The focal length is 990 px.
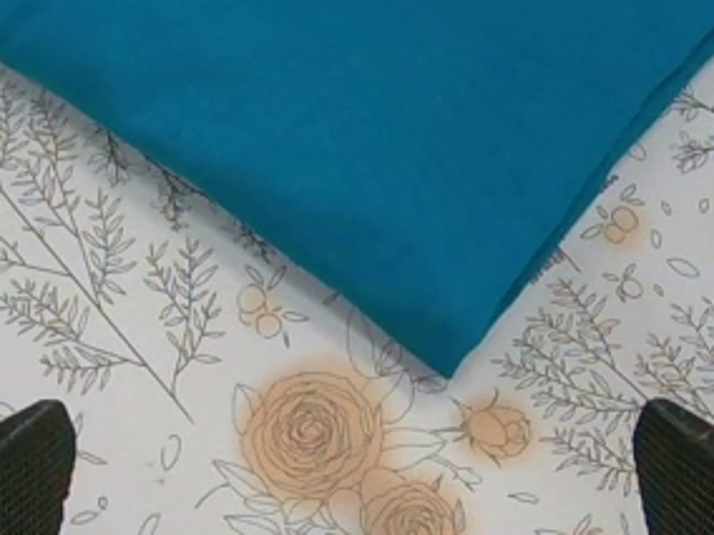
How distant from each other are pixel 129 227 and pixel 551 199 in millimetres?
137

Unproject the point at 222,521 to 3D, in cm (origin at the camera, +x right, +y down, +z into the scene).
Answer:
(-4.0, 7.6, 29.2)

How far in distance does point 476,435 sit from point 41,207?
6.35 inches

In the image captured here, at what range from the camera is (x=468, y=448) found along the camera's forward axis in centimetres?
29.9

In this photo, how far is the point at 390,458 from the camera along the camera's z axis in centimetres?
29.8

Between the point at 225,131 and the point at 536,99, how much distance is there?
0.324 feet

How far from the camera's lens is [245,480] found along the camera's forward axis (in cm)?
29.6

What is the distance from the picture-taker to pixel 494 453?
298 mm

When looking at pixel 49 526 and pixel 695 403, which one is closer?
pixel 49 526

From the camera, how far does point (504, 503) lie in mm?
293

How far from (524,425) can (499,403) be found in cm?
1.0

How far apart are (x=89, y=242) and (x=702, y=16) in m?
0.218

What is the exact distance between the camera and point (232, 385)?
1.006 feet

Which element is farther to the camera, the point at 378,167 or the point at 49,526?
the point at 378,167

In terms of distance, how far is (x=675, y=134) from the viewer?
338 millimetres

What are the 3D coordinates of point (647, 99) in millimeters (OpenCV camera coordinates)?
(95, -55, 324)

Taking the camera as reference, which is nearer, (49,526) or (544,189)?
(49,526)

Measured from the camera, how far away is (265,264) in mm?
322

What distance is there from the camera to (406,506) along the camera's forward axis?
0.960 feet

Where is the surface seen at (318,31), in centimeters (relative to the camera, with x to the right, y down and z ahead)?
(-1.2, -7.4, 31.3)

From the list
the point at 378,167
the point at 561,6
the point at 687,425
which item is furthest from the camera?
the point at 561,6

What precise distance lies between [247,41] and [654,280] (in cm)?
15.0

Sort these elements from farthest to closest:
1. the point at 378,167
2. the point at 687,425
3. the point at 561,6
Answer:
the point at 561,6
the point at 378,167
the point at 687,425
